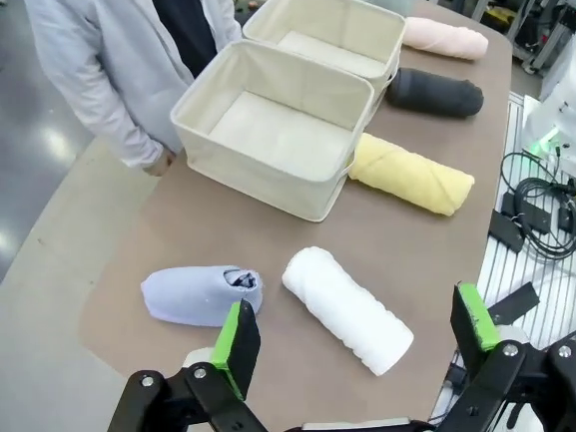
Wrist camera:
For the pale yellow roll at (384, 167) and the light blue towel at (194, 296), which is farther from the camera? pale yellow roll
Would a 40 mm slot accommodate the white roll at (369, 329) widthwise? No.
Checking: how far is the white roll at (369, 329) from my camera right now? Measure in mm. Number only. 469
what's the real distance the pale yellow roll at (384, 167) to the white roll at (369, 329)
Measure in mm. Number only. 268
